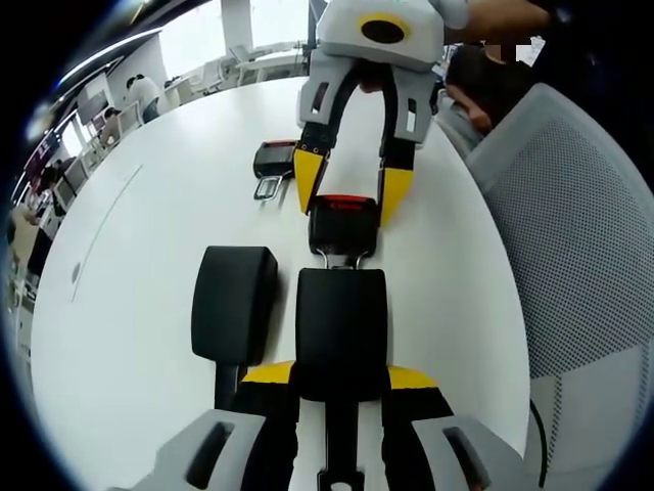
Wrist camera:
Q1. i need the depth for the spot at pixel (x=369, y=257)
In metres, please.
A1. The depth is 0.167 m.

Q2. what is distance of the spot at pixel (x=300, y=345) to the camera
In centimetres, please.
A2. About 10.4 cm.

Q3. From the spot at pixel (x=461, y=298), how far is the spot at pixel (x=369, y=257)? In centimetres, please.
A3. roughly 8.3 cm

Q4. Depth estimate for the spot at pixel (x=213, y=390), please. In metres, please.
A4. Estimated at 0.115 m.

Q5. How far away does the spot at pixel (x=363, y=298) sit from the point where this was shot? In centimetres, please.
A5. Depth: 11.2 cm.

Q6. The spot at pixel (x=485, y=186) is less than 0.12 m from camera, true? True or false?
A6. False.

